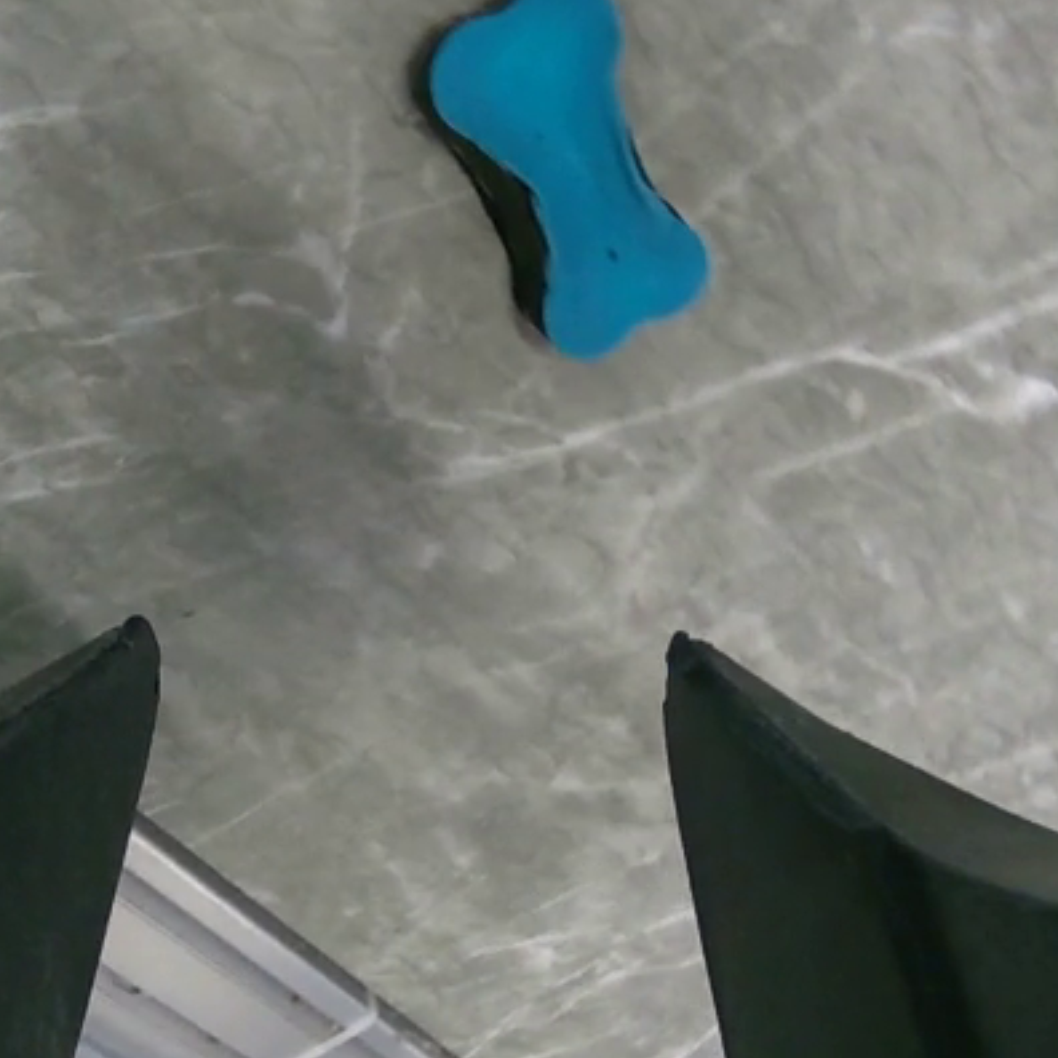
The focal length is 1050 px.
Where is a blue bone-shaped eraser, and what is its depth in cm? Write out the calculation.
Pixel: (516, 89)
Opposite edges: (495, 6), (646, 321)
Size in the image = √((646 - 495)² + (321 - 6)²) = 349 px
Actual size ≈ 7.0 cm
Depth = focal length · actual size / size in the image = 1050 · 7.0 / 349 = 21.1 cm
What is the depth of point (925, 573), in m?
0.312
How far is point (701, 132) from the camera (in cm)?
22.5
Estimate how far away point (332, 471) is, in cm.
24.4
